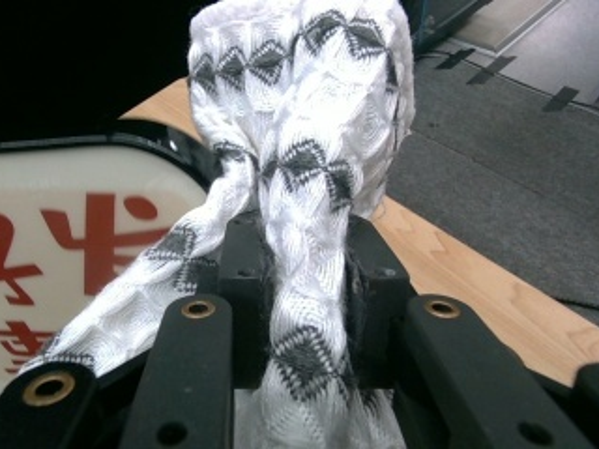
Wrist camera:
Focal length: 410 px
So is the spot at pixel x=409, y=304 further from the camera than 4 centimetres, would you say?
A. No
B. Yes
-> B.
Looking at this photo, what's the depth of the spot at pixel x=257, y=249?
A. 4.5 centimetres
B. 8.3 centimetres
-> B.
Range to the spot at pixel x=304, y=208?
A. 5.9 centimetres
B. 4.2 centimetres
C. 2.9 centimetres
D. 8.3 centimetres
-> D.
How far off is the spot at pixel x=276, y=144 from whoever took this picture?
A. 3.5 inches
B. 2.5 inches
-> A.
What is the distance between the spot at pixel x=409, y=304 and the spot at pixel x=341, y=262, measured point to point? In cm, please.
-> 1.6 centimetres.
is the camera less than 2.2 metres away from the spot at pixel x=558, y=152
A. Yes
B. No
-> A.
